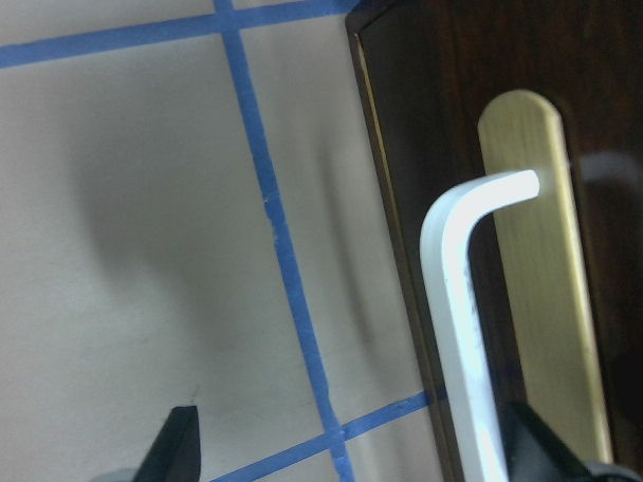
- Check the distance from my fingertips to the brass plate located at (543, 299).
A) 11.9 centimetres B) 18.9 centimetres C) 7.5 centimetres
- C
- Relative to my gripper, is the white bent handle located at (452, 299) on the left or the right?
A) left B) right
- B
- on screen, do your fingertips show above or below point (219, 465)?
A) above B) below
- A
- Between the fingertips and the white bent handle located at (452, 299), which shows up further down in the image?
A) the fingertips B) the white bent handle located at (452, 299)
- A
